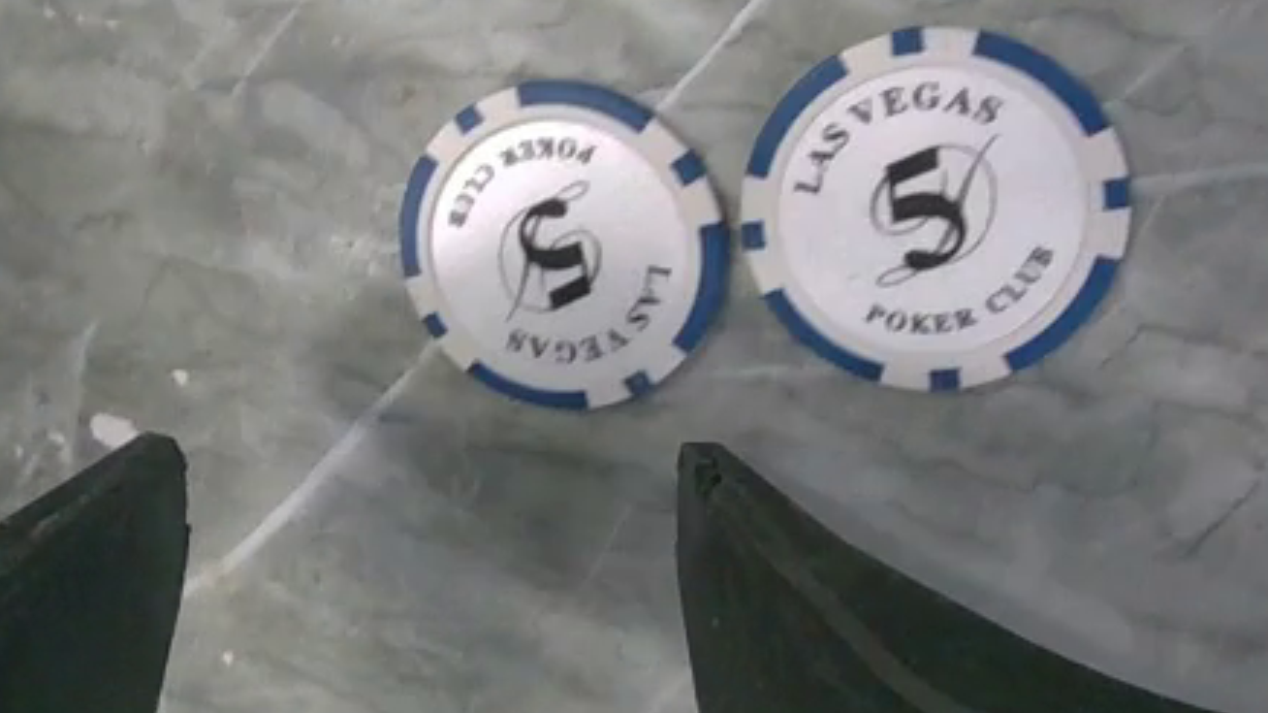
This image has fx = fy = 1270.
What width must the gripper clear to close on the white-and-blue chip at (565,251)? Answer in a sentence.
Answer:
The real-world width of the white-and-blue chip at (565,251) is close to 4.0 centimetres.
